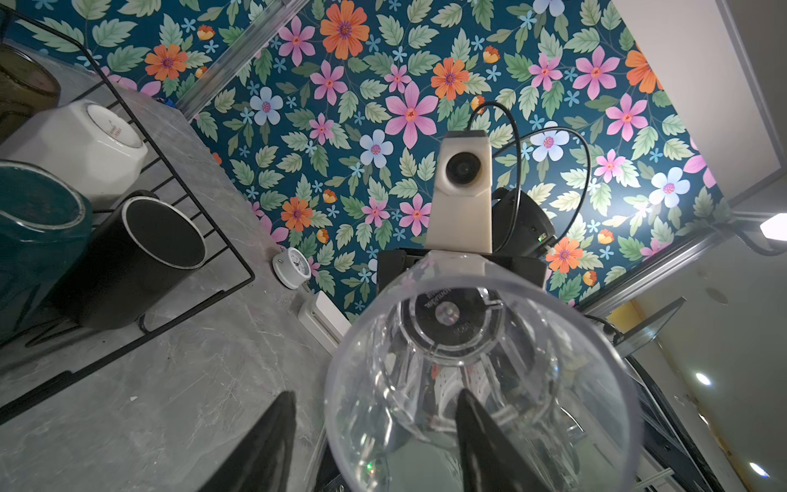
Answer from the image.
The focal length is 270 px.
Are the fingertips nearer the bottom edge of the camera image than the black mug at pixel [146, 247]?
yes
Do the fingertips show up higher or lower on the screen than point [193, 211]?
lower
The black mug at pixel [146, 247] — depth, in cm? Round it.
23 cm
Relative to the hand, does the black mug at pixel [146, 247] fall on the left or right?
left
